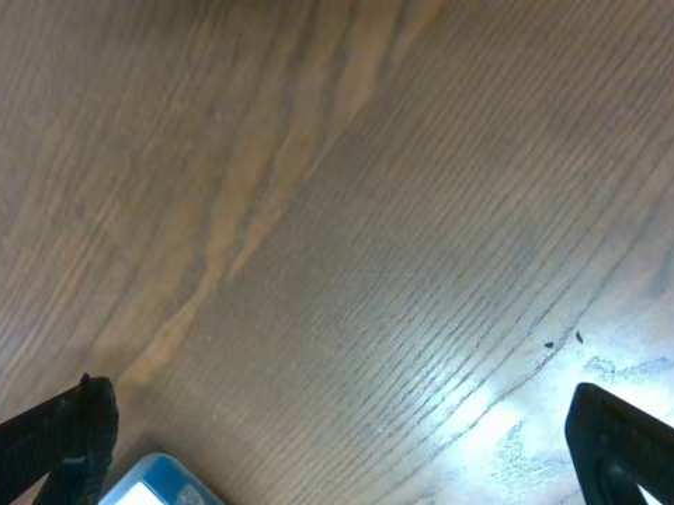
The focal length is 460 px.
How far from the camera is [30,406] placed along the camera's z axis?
1.065ft

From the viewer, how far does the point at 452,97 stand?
0.225 metres

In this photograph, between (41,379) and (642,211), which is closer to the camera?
(642,211)

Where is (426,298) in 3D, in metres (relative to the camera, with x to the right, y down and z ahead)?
(0.049, 0.025, 0.250)

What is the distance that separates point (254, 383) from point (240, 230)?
0.097 meters

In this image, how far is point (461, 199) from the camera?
23.5cm

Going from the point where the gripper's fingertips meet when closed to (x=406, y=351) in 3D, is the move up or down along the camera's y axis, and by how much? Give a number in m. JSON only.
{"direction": "down", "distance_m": 0.022}

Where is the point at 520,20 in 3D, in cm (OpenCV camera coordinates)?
(8.6, -10.9, 21.2)

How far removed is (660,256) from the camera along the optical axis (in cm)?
22.2

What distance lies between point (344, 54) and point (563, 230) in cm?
14.3

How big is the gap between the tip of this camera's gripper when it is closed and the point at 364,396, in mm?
184

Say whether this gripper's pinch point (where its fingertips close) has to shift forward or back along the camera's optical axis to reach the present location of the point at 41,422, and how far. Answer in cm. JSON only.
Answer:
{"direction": "back", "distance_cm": 2.2}

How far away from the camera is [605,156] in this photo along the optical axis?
217 millimetres

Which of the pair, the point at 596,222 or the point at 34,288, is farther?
the point at 34,288

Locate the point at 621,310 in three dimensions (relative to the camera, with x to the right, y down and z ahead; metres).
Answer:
(0.146, 0.030, 0.232)

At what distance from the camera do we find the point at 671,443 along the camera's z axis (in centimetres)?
6.8

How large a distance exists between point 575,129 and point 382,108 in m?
0.094

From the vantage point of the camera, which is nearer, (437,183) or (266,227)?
(437,183)

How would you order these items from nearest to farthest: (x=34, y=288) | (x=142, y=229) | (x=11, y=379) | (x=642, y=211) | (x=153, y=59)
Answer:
1. (x=642, y=211)
2. (x=153, y=59)
3. (x=142, y=229)
4. (x=34, y=288)
5. (x=11, y=379)

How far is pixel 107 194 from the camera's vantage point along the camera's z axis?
275 mm

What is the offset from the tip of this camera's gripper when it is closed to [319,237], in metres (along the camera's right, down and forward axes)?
(-0.010, -0.043, 0.160)

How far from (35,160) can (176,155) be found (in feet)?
0.311

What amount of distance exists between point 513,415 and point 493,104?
0.170 m

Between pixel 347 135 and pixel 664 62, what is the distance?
15.0 cm

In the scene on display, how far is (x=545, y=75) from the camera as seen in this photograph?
215mm

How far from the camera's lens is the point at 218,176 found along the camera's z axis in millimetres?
258

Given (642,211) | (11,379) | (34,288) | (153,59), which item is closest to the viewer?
(642,211)
